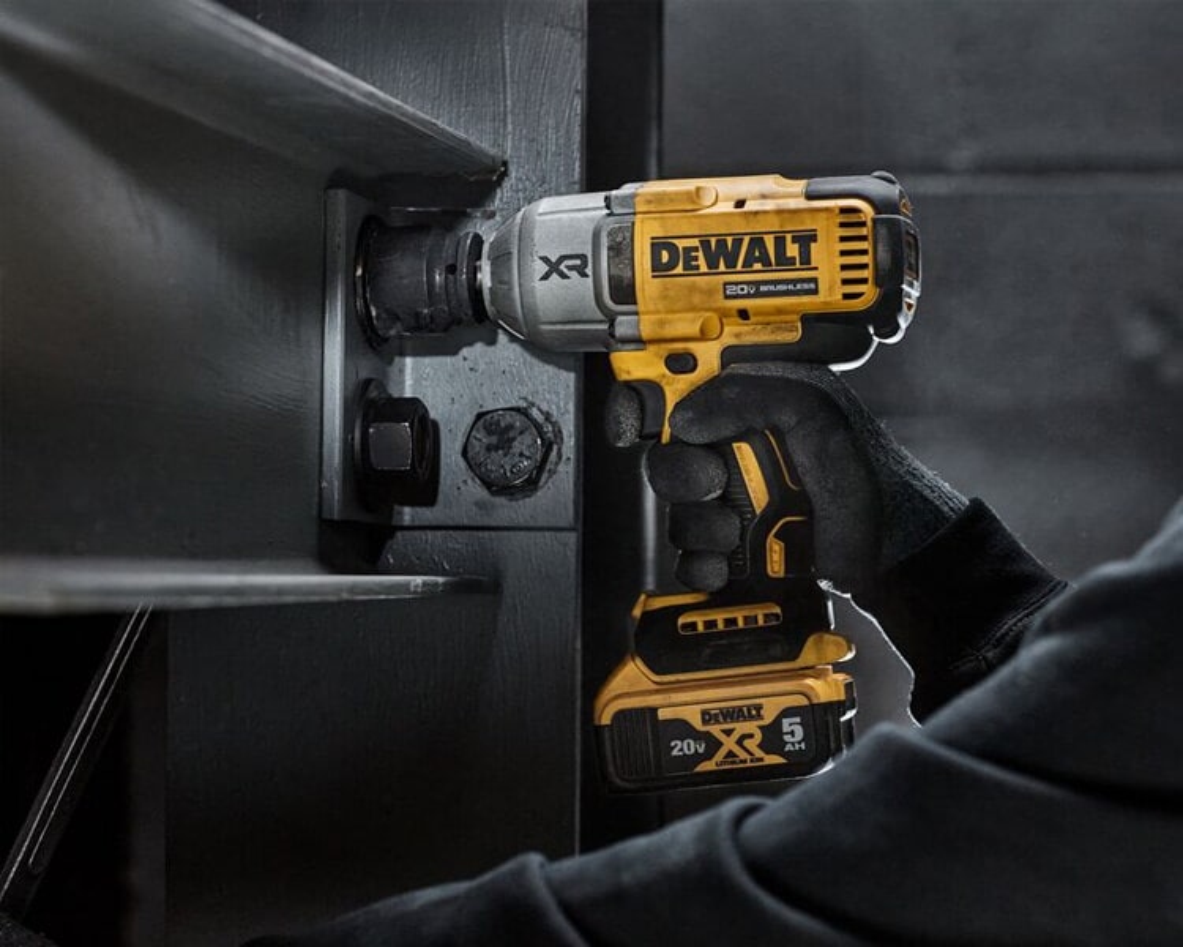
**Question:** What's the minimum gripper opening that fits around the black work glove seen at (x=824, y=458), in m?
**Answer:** Around 0.104 meters, I'd say.

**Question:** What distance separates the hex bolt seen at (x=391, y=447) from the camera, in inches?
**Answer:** 36.0 inches.

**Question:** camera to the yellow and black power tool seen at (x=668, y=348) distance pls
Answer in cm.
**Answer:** The yellow and black power tool seen at (x=668, y=348) sits about 89.0 centimeters away.

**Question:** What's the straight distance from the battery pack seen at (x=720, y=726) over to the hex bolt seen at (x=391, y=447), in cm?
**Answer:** roughly 19.1 centimeters

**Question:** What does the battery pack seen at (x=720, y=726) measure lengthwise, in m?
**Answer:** close to 0.112 meters

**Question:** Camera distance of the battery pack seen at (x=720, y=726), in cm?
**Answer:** 89.2 centimeters.

